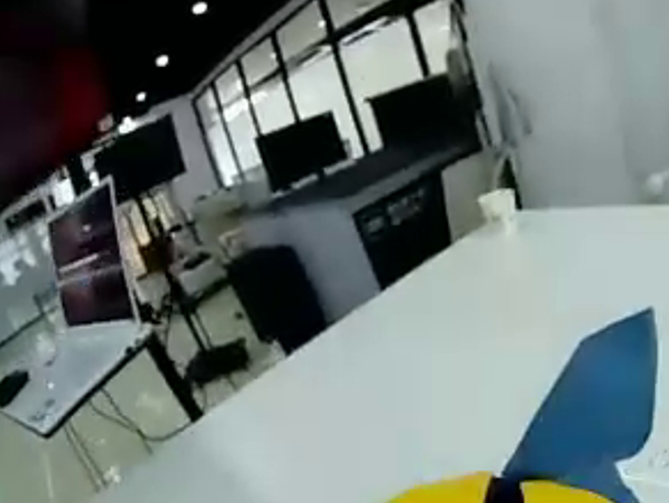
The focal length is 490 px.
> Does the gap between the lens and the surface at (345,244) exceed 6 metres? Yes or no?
No.
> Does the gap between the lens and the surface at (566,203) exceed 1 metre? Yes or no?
Yes.
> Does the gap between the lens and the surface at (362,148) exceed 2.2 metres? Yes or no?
Yes.
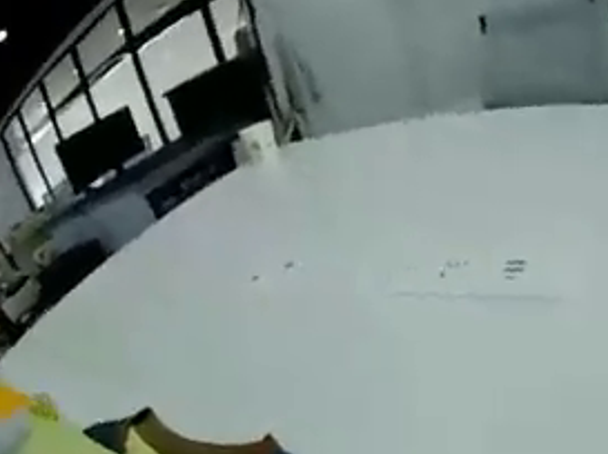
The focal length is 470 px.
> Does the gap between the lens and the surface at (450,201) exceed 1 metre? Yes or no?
No.
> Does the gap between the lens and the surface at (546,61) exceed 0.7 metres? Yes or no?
Yes.
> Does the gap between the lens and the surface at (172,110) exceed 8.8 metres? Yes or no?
No.
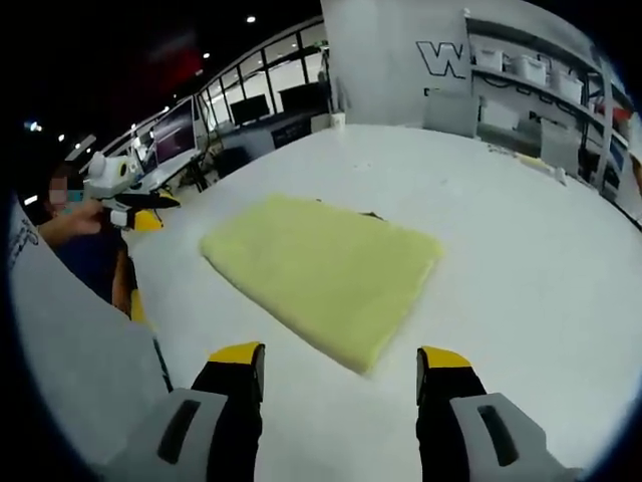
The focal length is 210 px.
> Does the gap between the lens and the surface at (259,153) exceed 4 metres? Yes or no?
No.
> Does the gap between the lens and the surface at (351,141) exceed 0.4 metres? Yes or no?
Yes.
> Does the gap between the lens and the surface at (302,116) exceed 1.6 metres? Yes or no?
Yes.
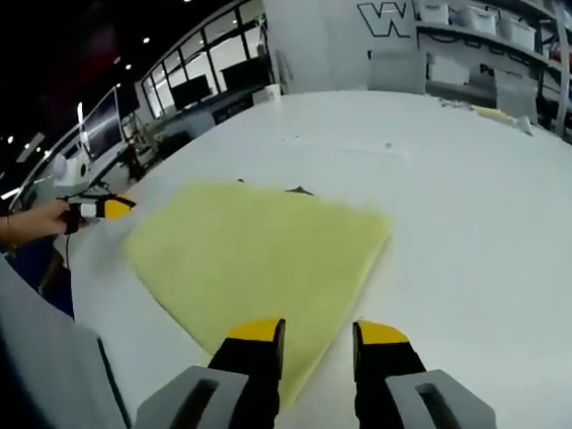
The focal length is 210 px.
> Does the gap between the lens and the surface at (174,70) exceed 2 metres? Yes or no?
Yes.
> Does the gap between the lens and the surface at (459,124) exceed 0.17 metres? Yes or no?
Yes.
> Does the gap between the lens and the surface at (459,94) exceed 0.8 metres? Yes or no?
Yes.
